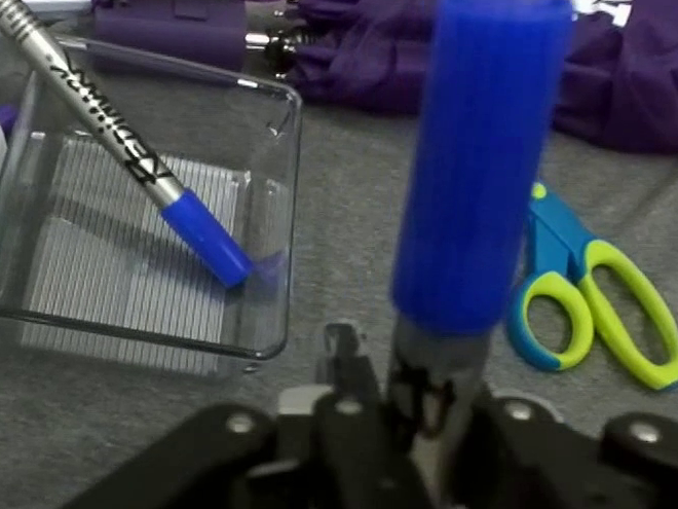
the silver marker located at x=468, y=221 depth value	12.0 centimeters
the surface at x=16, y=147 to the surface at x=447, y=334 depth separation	17.8 centimeters
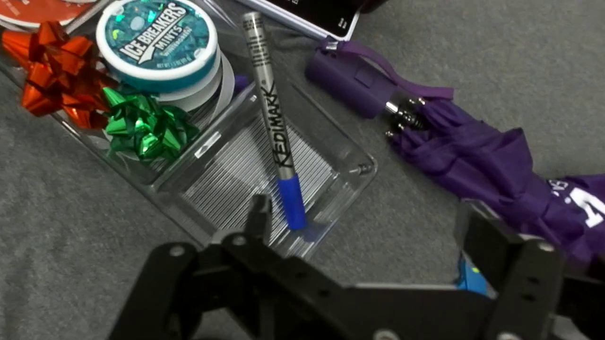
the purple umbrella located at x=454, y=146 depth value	28.9 centimeters
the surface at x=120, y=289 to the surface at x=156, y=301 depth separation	18.0 centimeters
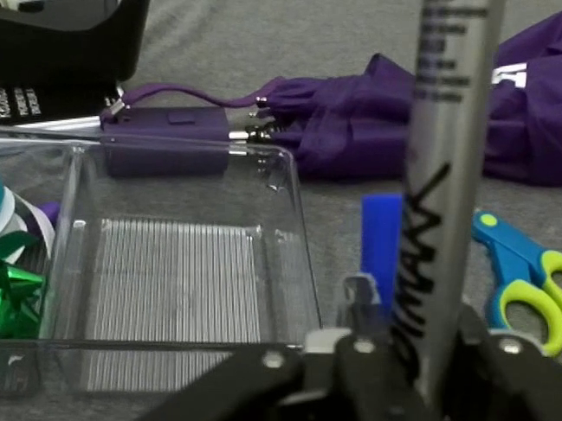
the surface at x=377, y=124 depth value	39.9 centimeters
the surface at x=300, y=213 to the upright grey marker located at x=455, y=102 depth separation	23.2 centimeters
